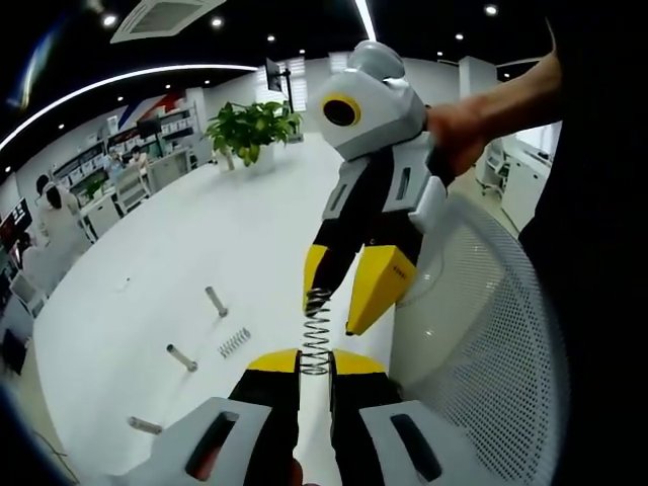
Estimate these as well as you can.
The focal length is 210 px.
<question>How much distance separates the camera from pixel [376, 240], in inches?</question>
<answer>It's 4.4in away.</answer>
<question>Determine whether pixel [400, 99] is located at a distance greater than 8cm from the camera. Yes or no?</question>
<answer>Yes.</answer>
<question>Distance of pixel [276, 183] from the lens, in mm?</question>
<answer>717mm.</answer>
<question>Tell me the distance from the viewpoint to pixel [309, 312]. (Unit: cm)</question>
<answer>Approximately 13.0cm.</answer>
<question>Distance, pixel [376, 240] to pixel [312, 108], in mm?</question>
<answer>About 104mm.</answer>
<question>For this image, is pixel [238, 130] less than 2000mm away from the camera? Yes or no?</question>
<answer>Yes.</answer>
